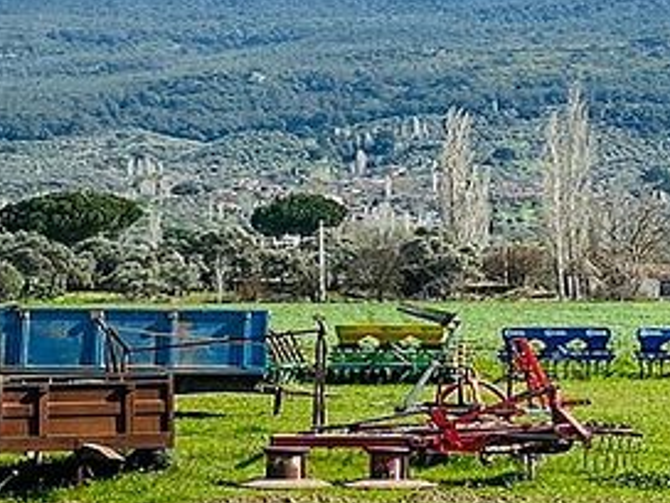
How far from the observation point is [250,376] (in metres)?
27.8

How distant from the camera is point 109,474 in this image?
59.0 feet

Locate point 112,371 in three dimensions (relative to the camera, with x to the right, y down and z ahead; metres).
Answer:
(-2.67, 1.43, 21.96)

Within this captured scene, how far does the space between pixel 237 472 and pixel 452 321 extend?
4.26 metres

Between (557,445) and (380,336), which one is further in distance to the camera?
(380,336)

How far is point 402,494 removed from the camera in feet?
55.4

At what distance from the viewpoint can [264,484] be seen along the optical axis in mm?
17558

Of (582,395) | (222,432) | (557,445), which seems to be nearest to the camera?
(557,445)

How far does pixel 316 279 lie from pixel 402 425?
196ft

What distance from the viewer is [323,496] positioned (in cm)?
1683

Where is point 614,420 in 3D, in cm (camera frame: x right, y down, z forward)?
(391, 236, 2505)

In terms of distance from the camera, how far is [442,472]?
18.4m

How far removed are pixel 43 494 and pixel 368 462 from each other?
3.55 metres

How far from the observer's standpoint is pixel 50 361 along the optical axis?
83.7 ft

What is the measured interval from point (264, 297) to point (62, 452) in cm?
6175

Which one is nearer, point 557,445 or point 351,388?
point 557,445

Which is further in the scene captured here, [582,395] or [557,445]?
[582,395]

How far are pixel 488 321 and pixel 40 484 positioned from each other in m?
40.9

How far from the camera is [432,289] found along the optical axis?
7876 cm

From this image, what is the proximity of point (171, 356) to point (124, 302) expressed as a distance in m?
45.3

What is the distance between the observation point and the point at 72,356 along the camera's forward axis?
2556 centimetres

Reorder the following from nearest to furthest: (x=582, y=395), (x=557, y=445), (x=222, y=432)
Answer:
1. (x=557, y=445)
2. (x=222, y=432)
3. (x=582, y=395)

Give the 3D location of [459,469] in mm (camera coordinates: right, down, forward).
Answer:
(1290, 2251, 18612)
